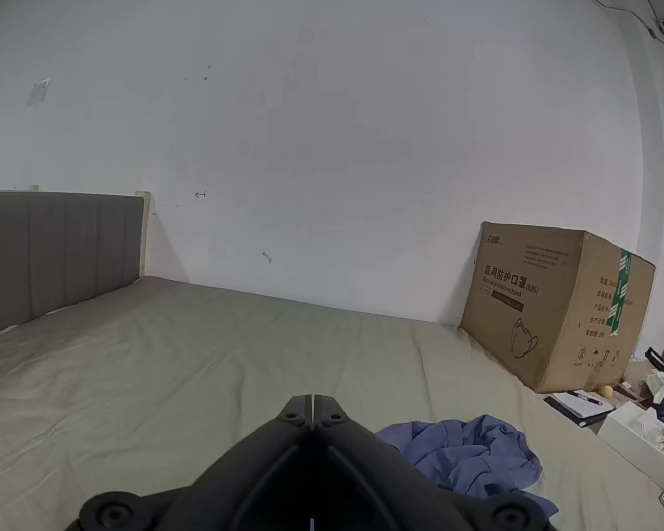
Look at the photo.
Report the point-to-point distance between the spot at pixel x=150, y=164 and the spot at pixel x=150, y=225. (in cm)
28.4 cm.
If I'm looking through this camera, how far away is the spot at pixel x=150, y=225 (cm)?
115.1 cm.
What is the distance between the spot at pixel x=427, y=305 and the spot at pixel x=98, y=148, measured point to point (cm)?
179.3 cm.
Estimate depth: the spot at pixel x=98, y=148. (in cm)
106.5 cm.
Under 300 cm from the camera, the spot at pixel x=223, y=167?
Yes.
